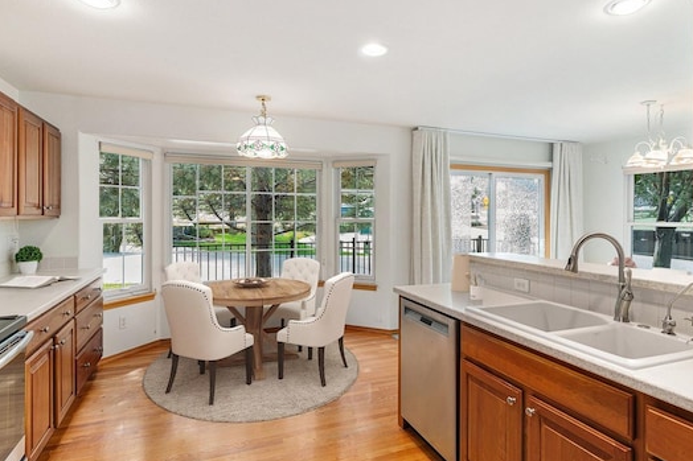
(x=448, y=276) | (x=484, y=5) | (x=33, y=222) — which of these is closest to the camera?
(x=484, y=5)

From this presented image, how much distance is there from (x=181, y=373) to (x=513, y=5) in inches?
149

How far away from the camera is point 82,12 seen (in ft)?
7.12

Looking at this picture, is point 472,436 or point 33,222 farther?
point 33,222

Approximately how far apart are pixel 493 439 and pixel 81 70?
3581 mm

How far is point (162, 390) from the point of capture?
3.45 m

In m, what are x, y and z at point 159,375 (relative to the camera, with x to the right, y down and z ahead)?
(-1.63, 1.26, 3.76)

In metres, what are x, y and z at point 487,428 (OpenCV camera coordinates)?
(0.67, 0.94, 2.02)

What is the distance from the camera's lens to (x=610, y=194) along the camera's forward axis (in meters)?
6.00

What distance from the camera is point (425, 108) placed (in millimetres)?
4188

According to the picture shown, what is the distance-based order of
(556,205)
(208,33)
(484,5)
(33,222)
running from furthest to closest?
(556,205) > (33,222) > (208,33) > (484,5)

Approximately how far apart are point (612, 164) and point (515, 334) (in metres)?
5.37

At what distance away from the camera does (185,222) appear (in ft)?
16.1

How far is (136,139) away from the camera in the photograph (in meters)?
4.08

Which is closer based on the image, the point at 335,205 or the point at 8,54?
the point at 8,54

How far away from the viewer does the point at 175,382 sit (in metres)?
3.64

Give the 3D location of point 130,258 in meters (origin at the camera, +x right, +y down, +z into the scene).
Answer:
(-2.28, 0.29, 4.50)

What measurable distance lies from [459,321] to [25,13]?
9.20ft

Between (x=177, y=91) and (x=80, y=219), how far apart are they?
145cm

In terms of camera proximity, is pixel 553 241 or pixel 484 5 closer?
pixel 484 5

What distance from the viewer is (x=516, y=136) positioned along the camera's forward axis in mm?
5682

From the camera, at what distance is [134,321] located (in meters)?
4.40

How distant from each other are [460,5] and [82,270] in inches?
141
